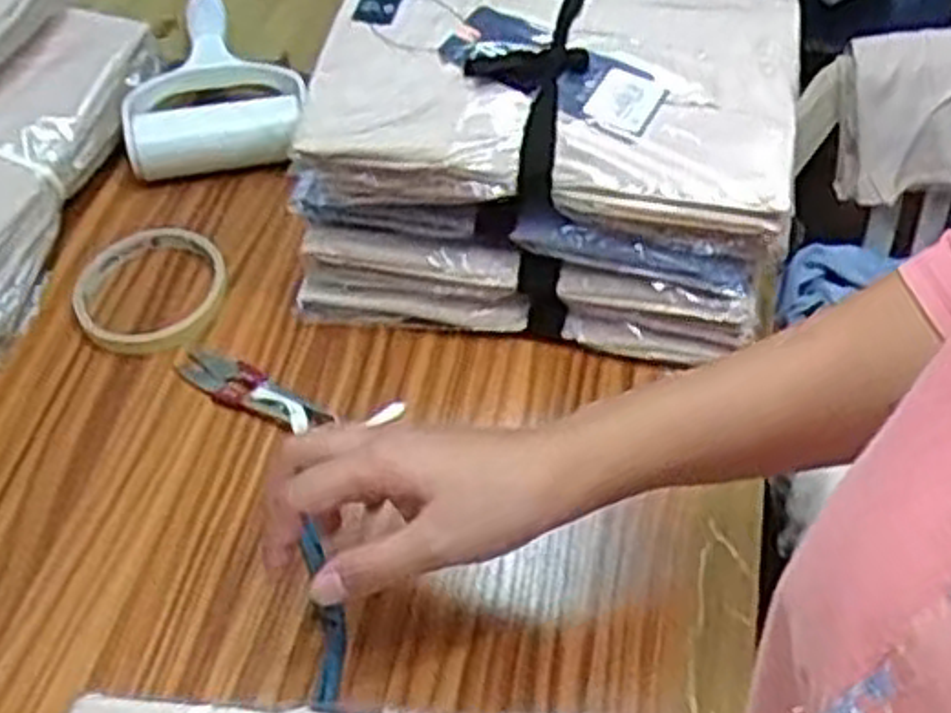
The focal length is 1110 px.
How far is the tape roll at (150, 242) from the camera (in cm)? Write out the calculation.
Opposite edges: (72, 290), (226, 290)
Physical size ≈ 8.9 cm
Apparent size = 226 − 72 = 154 px
Depth = focal length × physical size ÷ apparent size = 1110 × 8.9 ÷ 154 = 64.1 cm
